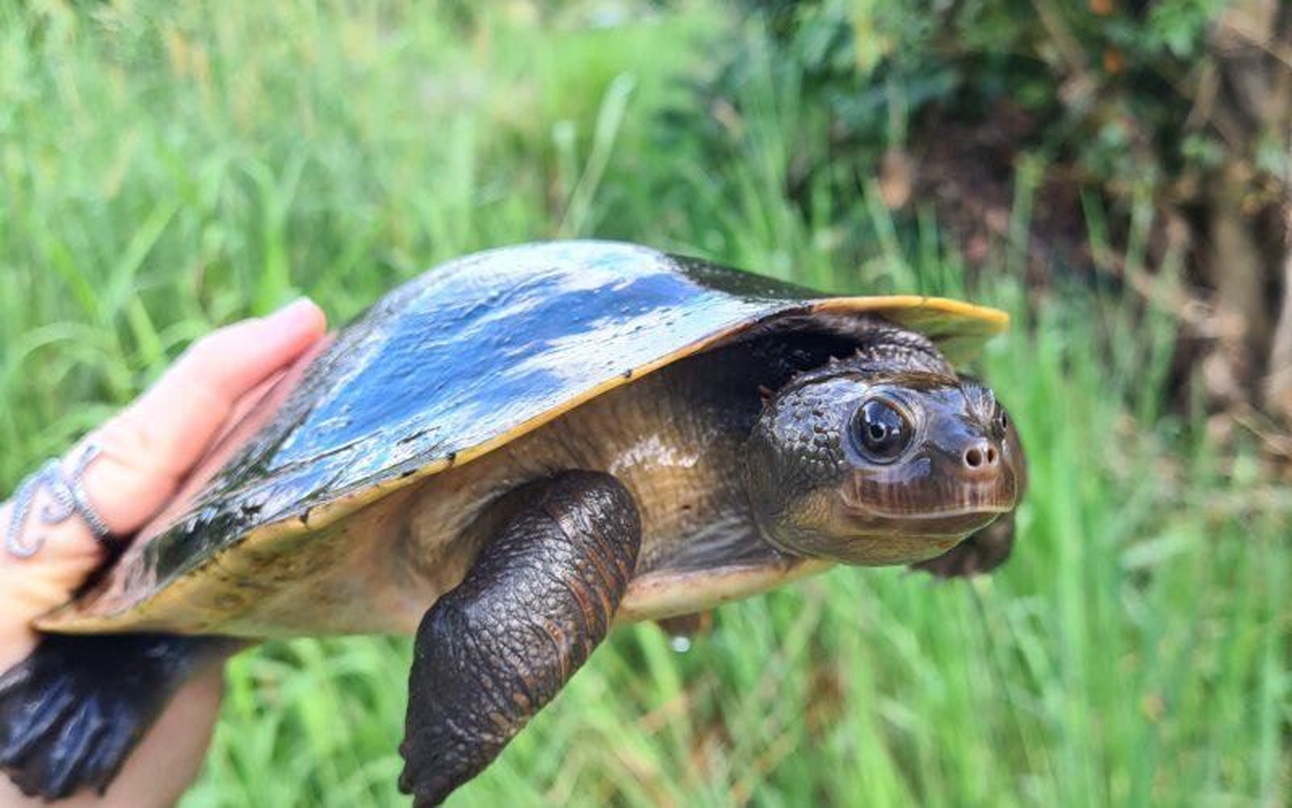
point-to-point distance the wet shiny shell at (469, 385)–the spot at pixel (234, 382) (m) = 0.14
the spot at pixel (499, 301) distance to camera (m) = 0.34
range to the wet shiny shell at (469, 385) (m) = 0.32
farther from lens, the spot at pixel (564, 608) or the spot at pixel (234, 382) = spot at pixel (234, 382)
the spot at pixel (598, 511) camera range (m) = 0.31
the spot at pixel (499, 301) distance from the spot at pixel (564, 608) (m) = 0.08
